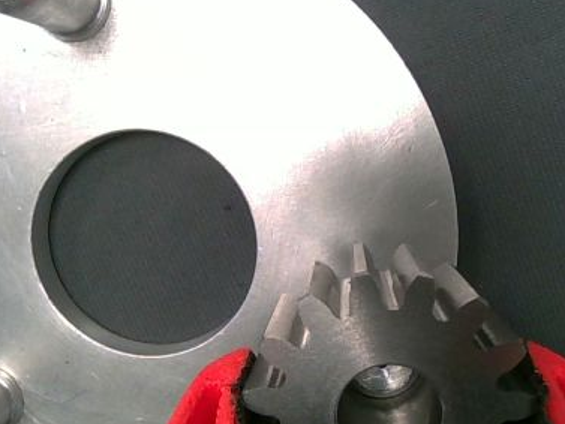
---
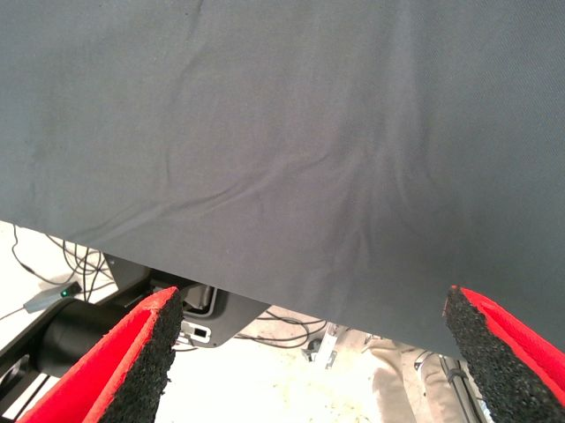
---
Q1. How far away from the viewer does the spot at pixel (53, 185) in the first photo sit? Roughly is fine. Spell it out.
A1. thirteen centimetres

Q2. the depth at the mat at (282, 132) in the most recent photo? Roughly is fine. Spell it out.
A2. twenty-five centimetres

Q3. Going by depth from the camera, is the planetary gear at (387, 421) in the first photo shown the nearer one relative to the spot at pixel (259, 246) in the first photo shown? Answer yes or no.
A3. yes

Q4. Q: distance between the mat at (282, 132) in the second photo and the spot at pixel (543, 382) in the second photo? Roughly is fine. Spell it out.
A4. twenty-one centimetres

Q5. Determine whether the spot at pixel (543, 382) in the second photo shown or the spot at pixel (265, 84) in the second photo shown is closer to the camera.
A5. the spot at pixel (543, 382) in the second photo shown

